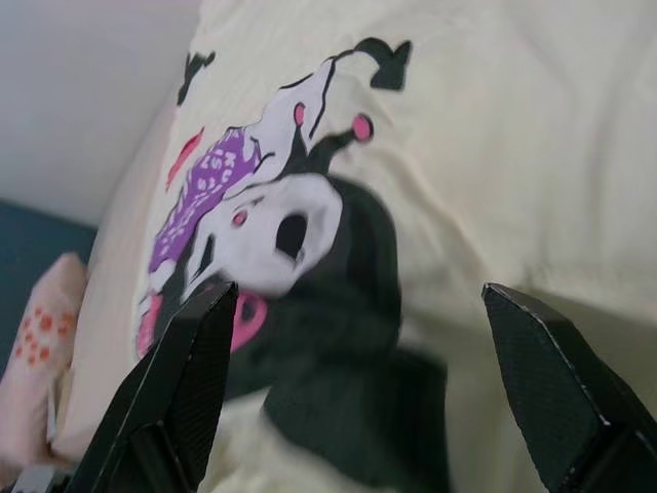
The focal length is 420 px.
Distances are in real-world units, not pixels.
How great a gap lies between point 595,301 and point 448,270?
42 millimetres

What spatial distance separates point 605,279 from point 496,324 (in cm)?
3.3

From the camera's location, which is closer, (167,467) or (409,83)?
(167,467)

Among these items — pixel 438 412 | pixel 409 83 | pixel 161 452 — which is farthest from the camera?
pixel 409 83

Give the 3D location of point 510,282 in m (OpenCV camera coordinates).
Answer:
(0.054, 0.013, 0.124)

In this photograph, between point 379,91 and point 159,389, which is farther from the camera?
point 379,91

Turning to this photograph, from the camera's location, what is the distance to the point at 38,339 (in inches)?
39.76

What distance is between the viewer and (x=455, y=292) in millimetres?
131

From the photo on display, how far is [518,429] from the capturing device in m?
0.097

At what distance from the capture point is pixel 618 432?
0.065m

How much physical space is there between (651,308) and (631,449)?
5.0cm

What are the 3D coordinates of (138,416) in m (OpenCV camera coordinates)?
(-0.031, 0.028, 0.066)

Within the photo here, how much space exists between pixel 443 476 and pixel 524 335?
0.156 feet

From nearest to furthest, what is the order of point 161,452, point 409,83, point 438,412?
1. point 161,452
2. point 438,412
3. point 409,83

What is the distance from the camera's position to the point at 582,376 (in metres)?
0.071

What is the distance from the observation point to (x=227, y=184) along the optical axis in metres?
0.286

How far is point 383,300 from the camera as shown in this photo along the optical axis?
0.463ft

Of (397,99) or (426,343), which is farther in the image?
(397,99)

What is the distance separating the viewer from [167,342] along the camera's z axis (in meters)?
0.079

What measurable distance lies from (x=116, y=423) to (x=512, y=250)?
111mm

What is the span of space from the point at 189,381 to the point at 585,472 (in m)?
0.070

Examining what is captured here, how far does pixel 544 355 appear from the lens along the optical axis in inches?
3.19

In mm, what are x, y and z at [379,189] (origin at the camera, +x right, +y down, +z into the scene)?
(20, -20, 167)
